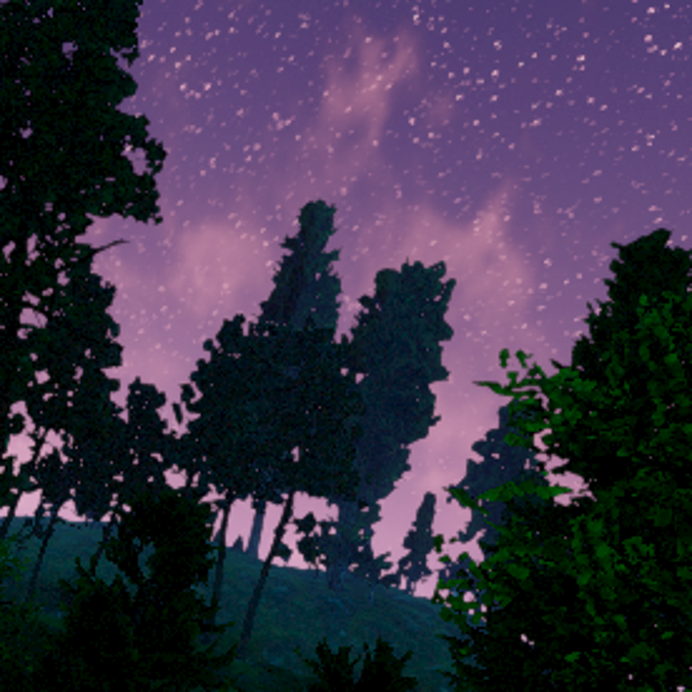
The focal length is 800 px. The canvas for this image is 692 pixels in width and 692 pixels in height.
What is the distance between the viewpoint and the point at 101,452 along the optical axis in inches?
2739

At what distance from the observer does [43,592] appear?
233 ft

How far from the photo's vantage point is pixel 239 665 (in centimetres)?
6558

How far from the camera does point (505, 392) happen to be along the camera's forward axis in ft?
39.9

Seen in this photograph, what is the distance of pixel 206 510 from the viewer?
25.3 metres

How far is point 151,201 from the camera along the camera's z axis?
188ft

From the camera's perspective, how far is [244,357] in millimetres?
75303
